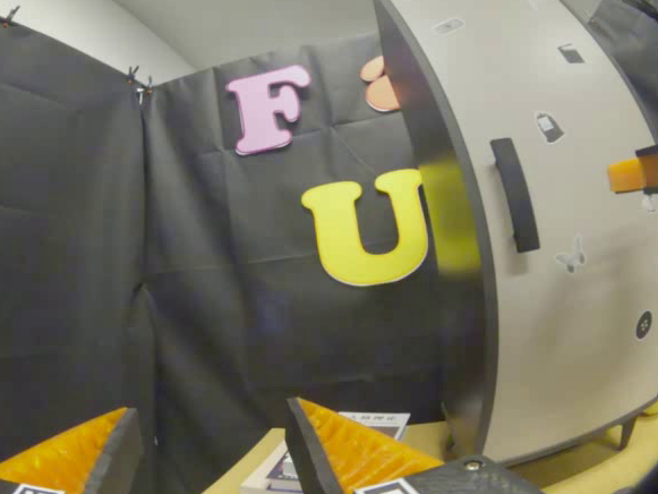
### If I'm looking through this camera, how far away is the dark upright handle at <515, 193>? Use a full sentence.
The dark upright handle at <515, 193> sits 38.8 cm from the camera.

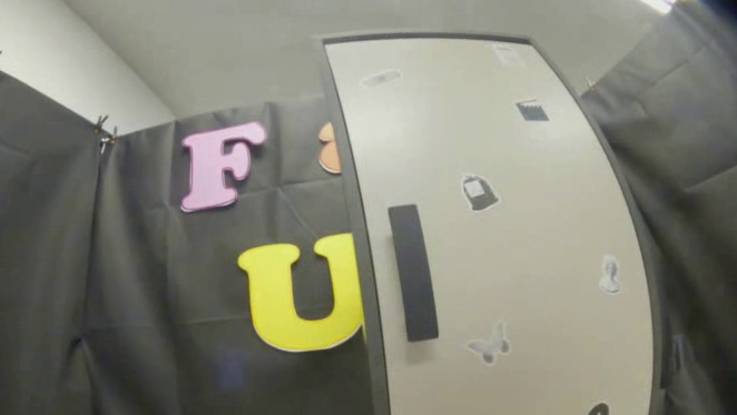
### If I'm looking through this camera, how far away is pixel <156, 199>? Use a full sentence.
Pixel <156, 199> sits 98.0 cm from the camera.

